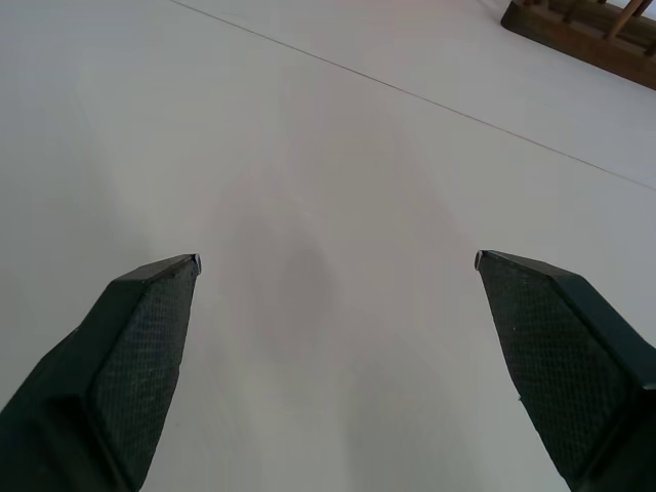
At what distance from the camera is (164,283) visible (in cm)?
8.0

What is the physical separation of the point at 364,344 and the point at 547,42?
1.308ft

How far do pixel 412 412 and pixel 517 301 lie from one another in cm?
7.0

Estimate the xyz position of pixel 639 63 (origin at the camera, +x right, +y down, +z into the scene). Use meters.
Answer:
(0.305, -0.175, 0.383)

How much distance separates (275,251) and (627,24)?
1.420 feet

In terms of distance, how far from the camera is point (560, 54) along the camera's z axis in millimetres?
409

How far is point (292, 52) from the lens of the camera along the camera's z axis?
27.8 cm

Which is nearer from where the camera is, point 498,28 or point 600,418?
point 600,418

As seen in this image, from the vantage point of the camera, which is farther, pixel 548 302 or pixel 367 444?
pixel 367 444

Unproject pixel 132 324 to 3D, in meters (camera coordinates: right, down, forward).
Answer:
(-0.031, 0.013, 0.066)

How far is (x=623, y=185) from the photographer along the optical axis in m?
0.280

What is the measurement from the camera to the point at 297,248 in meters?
0.174

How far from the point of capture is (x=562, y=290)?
7.0 centimetres

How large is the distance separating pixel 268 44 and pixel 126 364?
0.264 m

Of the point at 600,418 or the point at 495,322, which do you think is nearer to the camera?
the point at 600,418

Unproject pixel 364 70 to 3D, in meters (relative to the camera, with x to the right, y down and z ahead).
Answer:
(0.030, -0.126, 0.289)

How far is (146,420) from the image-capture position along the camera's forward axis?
7.0cm

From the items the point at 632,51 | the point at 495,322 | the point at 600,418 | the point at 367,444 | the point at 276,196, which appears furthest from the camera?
the point at 632,51

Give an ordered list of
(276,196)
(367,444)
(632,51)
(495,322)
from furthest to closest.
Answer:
(632,51), (276,196), (367,444), (495,322)

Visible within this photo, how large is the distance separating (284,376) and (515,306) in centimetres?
8.2

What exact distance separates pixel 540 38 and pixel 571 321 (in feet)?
1.409

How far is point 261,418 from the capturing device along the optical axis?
0.126 meters

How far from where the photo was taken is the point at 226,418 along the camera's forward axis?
121 millimetres
